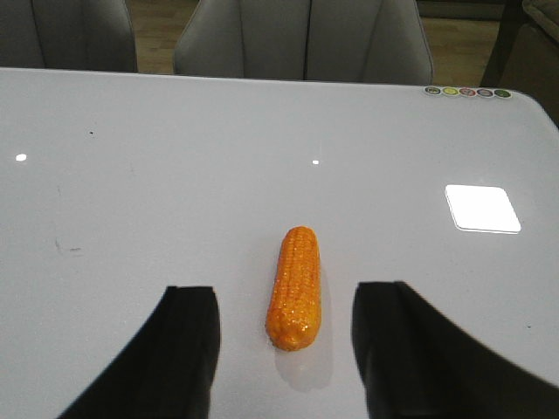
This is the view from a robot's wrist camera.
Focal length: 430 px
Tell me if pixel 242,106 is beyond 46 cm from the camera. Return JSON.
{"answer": true}
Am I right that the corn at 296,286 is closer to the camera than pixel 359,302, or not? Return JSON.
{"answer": false}
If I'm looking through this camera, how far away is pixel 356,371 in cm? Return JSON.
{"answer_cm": 36.1}
